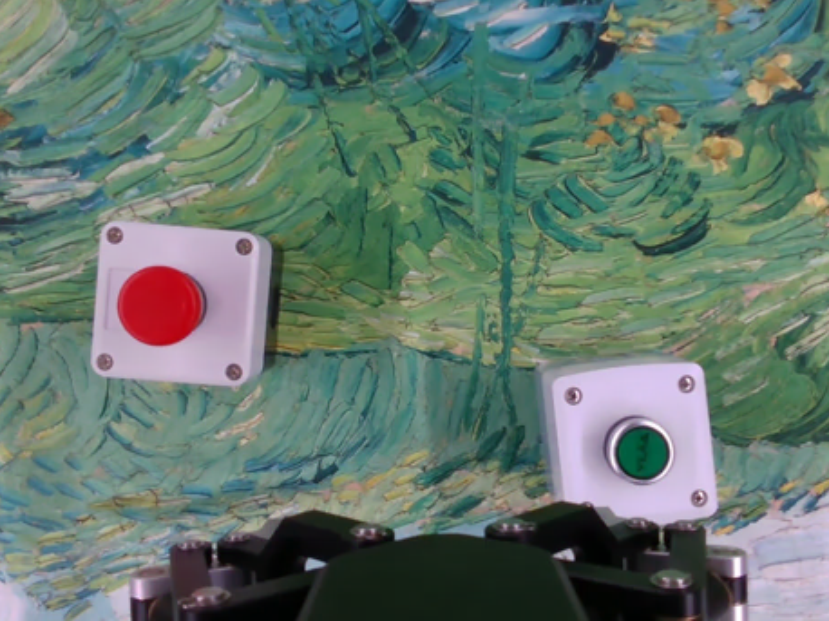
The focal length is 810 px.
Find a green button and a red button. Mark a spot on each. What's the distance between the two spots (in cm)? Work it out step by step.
Green button: at (641, 448), depth ≈ 36.6 cm
Red button: at (161, 297), depth ≈ 35.6 cm
Gap across the image ≈ 22.1 cm
Depth gap = 36.6 − 35.6 = 1.0 cm
Straight-line distance = √(gap across the image² + depth gap²) = √(22.1² + 1.0²) = 22.1 cm
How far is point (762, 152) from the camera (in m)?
0.449
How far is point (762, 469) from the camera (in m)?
0.452
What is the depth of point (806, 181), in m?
0.449
